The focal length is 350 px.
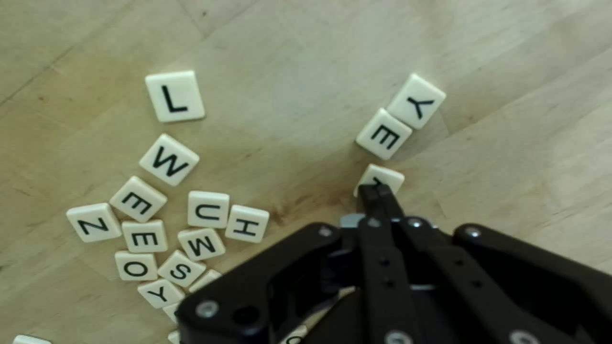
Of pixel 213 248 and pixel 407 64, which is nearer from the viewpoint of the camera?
pixel 407 64

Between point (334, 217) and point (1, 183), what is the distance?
0.502 feet

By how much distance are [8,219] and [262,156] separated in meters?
0.124

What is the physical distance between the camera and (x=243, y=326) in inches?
3.45

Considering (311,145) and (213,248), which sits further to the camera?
(213,248)

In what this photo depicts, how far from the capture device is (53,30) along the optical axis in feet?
0.414

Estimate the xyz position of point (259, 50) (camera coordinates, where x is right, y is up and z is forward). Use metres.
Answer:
(-0.019, 0.048, 0.136)

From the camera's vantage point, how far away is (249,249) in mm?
188

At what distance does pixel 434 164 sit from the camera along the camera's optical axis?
17.2cm

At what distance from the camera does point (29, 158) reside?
0.494 feet

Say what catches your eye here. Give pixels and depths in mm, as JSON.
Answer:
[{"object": "half-covered tile", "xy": [383, 173], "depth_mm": 169}]

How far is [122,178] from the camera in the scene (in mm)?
160

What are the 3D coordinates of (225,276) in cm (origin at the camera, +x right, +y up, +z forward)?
(-2.3, -2.9, 9.7)

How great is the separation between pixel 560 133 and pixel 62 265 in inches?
10.17

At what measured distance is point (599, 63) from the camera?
152 millimetres

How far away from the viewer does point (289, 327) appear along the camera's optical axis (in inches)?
4.21
